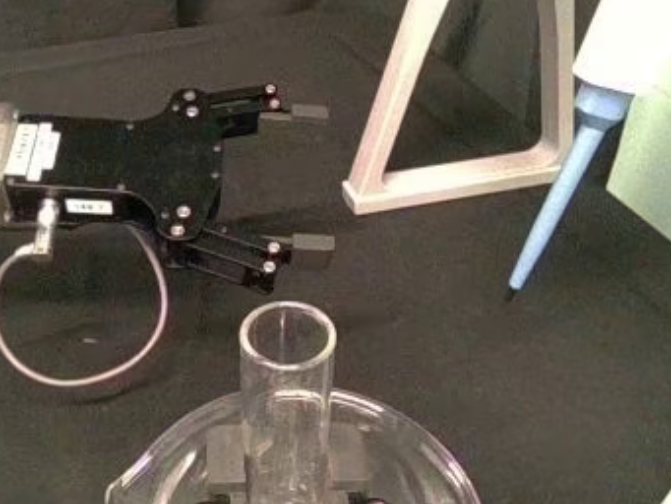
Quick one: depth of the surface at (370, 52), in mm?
About 735 mm from the camera.
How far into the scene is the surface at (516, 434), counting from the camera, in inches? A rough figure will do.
It's about 16 in away.
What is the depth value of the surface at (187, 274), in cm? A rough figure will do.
I'd say 46 cm.
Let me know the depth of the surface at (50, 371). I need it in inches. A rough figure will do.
About 15 in.
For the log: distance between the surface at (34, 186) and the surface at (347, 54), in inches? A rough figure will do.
~18 in
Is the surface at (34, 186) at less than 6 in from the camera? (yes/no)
no
